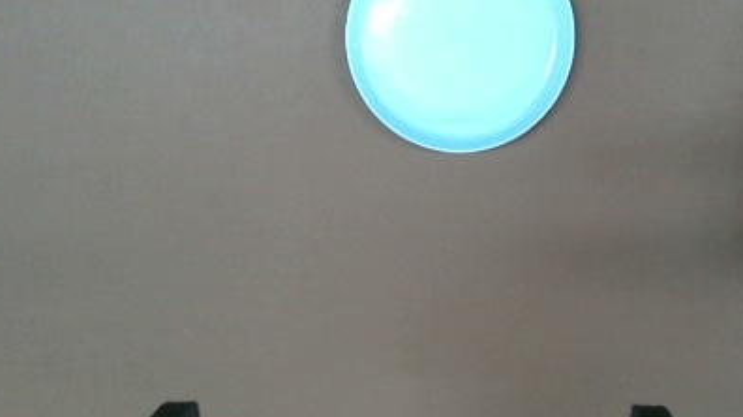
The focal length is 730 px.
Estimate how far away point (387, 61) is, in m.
0.604
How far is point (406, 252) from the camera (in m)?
0.636
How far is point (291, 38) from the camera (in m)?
0.610
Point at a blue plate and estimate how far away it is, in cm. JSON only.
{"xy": [460, 27], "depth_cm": 59.9}
